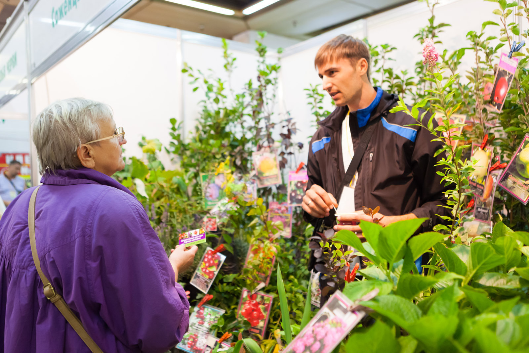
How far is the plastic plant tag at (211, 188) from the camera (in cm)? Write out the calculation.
Endpoints: (211, 174), (211, 208)
Real size ≈ 22.3 cm
Size in pixels = 208 − 174 = 34 px
Focal length ≈ 360 px
Depth = focal length × real size / size in pixels = 360 × 22.3 / 34 = 236.1 cm
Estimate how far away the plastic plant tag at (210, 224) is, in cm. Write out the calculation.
Endpoints: (209, 216), (209, 231)
Real size ≈ 8.7 cm
Size in pixels = 231 − 216 = 15 px
Depth = focal length × real size / size in pixels = 360 × 8.7 / 15 = 208.8 cm
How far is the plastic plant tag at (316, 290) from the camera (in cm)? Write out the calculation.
Endpoints: (315, 272), (316, 306)
Real size ≈ 17.5 cm
Size in pixels = √((316 − 315)² + (306 − 272)²) = 34 px
Depth = focal length × real size / size in pixels = 360 × 17.5 / 34 = 185.3 cm
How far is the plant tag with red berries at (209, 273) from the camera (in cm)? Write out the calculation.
Endpoints: (220, 252), (200, 290)
Real size ≈ 21.8 cm
Size in pixels = √((220 − 200)² + (290 − 252)²) = 43 px
Depth = focal length × real size / size in pixels = 360 × 21.8 / 43 = 182.5 cm
